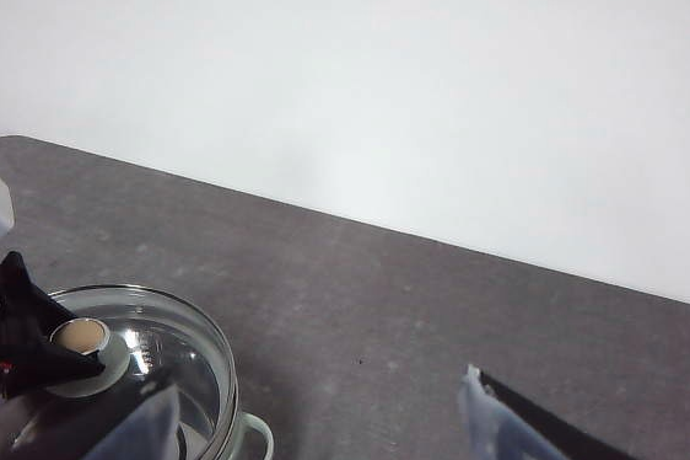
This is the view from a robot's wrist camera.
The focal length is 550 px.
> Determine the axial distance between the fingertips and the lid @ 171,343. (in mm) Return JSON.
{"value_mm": 356}
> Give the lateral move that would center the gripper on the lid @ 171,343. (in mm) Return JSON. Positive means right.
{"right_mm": -143}
